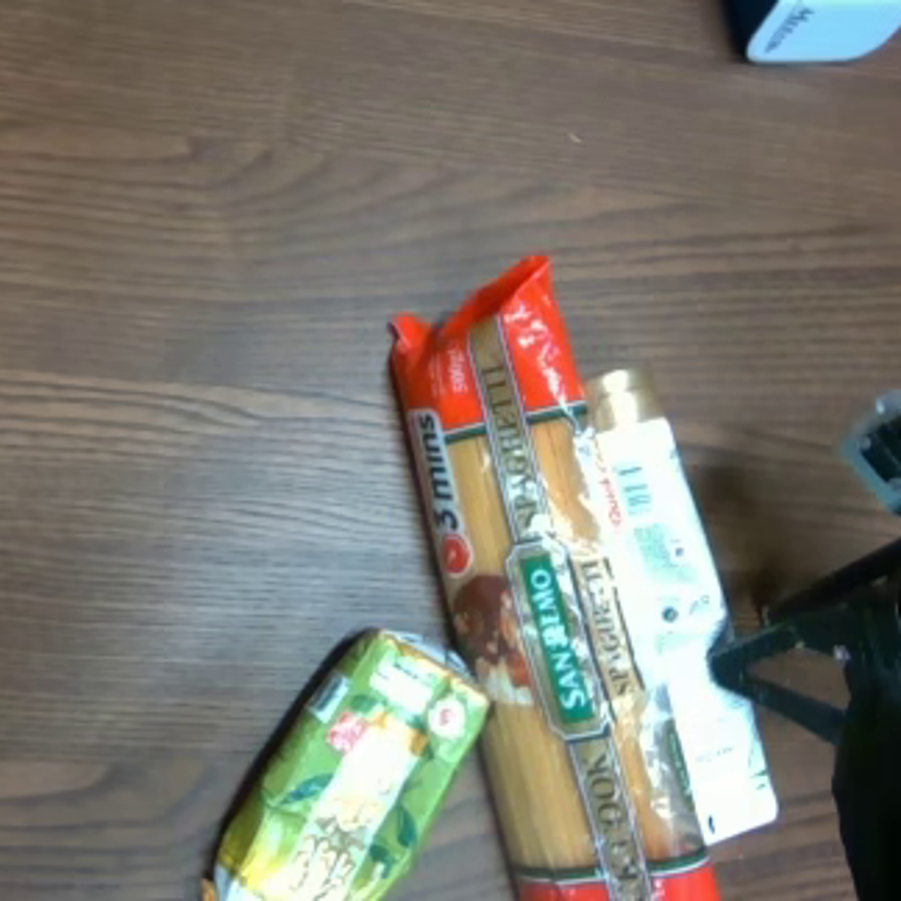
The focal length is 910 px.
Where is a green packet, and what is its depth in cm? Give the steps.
Pixel: (337, 807)
Edges: (278, 749), (427, 830)
Span in the image = sqrt((427 - 278)^2 + (830 - 749)^2) = 170 px
Real span: about 6.6 cm
Distance = focal length * real span / span in the image = 910 * 6.6 / 170 = 35.3 cm
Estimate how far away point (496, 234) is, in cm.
45.6
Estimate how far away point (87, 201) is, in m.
0.424
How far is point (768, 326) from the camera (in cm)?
47.2
